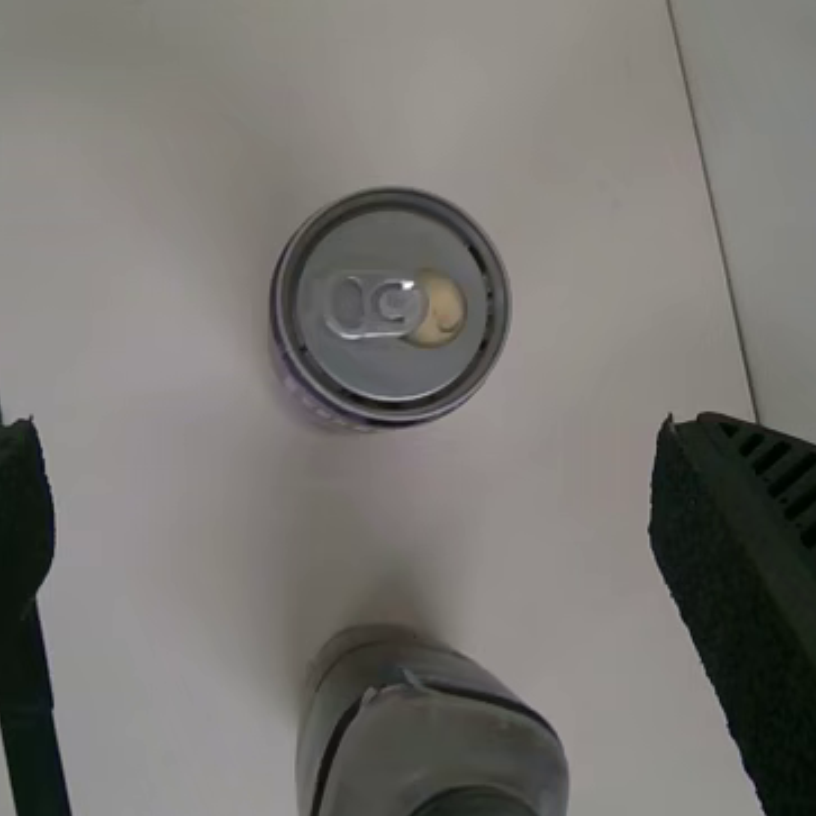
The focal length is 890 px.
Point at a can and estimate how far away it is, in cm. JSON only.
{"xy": [392, 286], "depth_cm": 20.4}
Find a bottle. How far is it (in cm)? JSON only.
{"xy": [430, 774], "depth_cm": 20.8}
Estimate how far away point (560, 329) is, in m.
0.369
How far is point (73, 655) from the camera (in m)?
0.326
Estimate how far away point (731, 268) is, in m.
0.384
